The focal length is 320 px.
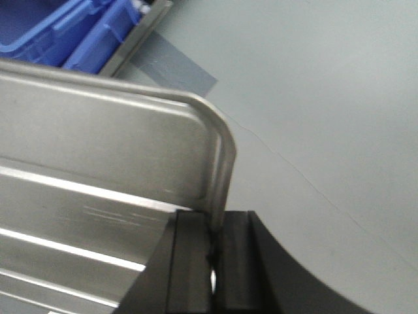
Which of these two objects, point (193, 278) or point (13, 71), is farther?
point (13, 71)

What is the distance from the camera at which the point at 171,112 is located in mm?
109

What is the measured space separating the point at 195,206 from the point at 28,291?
102 mm

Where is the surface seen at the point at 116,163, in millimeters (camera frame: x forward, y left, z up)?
(117, 33, -6)

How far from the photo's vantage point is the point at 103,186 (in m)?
0.117

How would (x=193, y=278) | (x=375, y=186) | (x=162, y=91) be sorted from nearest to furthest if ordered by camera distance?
(x=193, y=278) → (x=162, y=91) → (x=375, y=186)

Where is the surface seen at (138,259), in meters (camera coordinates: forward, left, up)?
(0.134, 0.029, -0.047)

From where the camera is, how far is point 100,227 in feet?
0.418

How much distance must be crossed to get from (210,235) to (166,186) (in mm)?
28

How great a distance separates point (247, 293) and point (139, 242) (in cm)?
6.3

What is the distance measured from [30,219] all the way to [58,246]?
1.6 cm

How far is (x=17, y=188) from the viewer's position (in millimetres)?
126

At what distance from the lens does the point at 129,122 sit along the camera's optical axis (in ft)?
0.368

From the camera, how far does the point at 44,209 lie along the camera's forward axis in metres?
0.128

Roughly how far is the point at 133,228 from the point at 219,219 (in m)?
0.040

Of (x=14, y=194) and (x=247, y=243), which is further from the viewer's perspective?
(x=14, y=194)

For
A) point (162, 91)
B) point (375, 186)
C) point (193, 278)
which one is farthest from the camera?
point (375, 186)

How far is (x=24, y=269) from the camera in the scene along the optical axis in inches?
5.91

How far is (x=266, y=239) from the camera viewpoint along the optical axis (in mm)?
90

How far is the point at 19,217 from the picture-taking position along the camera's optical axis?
13.4 centimetres

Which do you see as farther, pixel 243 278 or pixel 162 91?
pixel 162 91

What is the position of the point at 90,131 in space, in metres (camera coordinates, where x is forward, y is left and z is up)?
(0.114, 0.042, 0.005)
